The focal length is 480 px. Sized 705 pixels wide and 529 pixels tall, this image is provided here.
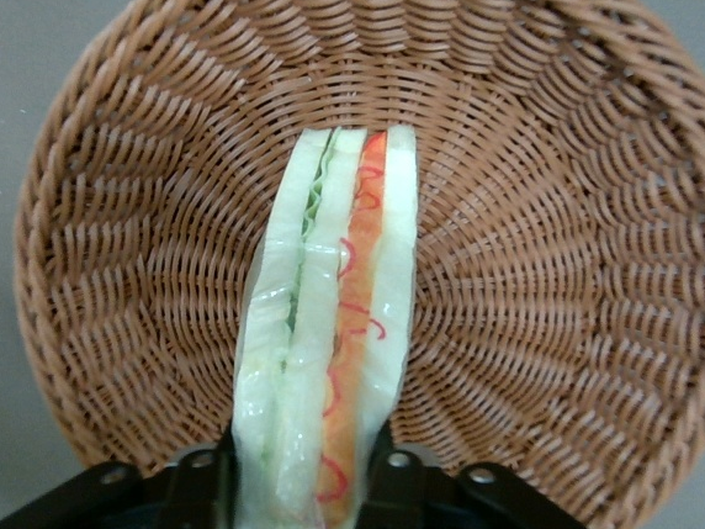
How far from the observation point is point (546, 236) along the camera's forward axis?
218mm

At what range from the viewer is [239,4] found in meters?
0.175

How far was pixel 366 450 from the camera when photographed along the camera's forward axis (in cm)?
13.6

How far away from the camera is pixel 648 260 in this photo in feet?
0.664

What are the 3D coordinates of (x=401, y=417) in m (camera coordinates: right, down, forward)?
(0.025, 0.079, 0.247)

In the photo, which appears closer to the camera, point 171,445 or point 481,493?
point 481,493

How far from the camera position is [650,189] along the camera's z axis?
0.620 feet

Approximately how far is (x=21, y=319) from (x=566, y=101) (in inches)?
9.58

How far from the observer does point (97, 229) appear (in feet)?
0.685

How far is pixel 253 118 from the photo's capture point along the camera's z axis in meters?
0.216

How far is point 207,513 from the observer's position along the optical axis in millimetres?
91

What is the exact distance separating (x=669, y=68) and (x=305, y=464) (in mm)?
173

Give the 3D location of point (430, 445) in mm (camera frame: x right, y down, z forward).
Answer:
(41, 95, 249)

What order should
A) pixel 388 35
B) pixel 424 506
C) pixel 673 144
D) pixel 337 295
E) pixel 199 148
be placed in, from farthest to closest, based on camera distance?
pixel 199 148 > pixel 388 35 > pixel 673 144 > pixel 337 295 > pixel 424 506

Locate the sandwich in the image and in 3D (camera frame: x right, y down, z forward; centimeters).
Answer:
(337, 324), at (-0.5, 1.9, 14.7)

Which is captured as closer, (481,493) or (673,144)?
(481,493)

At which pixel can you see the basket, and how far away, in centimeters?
[568, 275], 22.0 centimeters

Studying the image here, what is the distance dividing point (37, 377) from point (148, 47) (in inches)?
5.76

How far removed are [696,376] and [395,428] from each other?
135 millimetres
